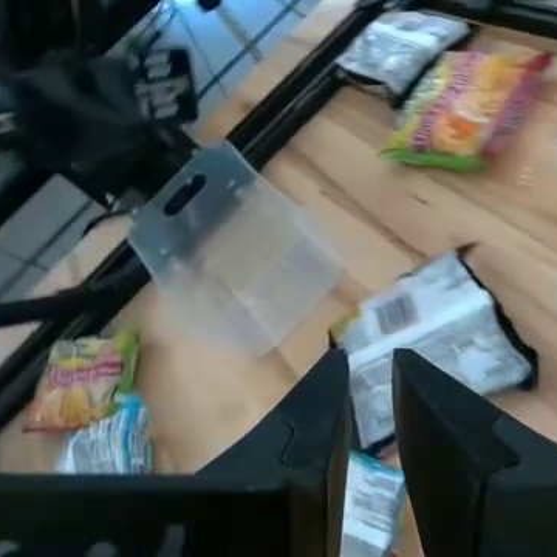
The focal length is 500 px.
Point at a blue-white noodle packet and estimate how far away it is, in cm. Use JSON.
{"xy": [109, 449], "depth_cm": 41.6}
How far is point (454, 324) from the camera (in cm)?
33.8
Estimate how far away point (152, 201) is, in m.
0.521
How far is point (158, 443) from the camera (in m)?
0.453
